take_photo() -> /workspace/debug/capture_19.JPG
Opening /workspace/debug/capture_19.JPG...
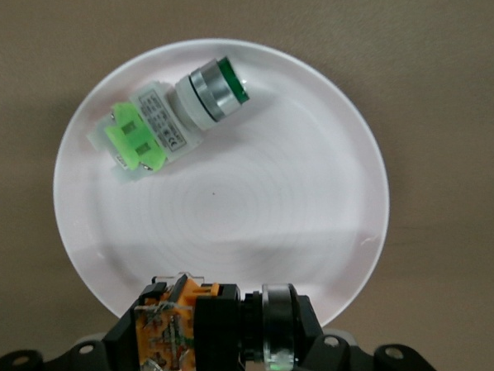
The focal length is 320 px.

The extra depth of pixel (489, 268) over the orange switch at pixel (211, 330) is 3.0 inches.
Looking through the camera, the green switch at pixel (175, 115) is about 5.9 inches away.
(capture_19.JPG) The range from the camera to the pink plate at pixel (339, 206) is 7.4 inches.
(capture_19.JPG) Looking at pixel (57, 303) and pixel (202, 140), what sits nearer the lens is pixel (202, 140).
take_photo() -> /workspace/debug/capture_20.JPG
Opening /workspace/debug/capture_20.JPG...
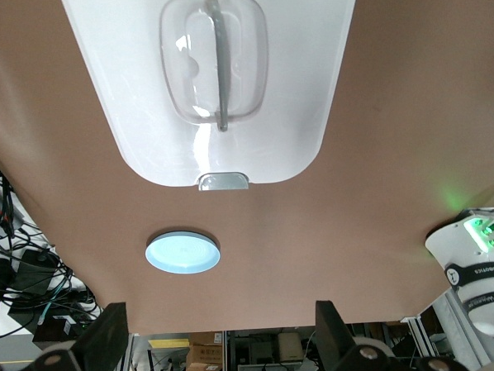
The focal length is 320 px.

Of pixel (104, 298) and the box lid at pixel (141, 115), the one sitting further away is pixel (104, 298).
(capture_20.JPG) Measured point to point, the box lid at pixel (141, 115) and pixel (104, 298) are 34.4 inches apart.
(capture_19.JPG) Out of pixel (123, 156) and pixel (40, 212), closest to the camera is pixel (123, 156).
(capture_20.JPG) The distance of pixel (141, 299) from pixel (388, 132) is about 34.9 inches.
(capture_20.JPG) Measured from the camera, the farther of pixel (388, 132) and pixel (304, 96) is pixel (388, 132).
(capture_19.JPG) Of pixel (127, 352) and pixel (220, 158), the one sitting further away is pixel (220, 158).
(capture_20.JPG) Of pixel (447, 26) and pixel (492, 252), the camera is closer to pixel (447, 26).
